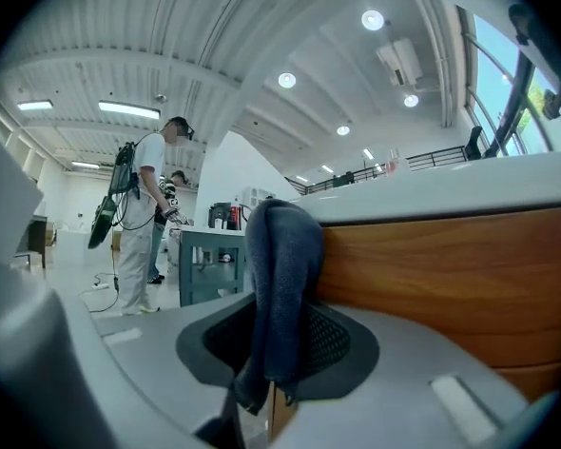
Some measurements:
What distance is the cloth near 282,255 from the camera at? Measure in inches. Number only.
3.7
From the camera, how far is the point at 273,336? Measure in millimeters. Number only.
80
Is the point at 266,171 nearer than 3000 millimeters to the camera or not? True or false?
false
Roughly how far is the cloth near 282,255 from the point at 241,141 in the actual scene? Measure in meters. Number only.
4.805
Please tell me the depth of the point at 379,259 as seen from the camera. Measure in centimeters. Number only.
7.2
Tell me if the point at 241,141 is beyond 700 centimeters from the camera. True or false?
false
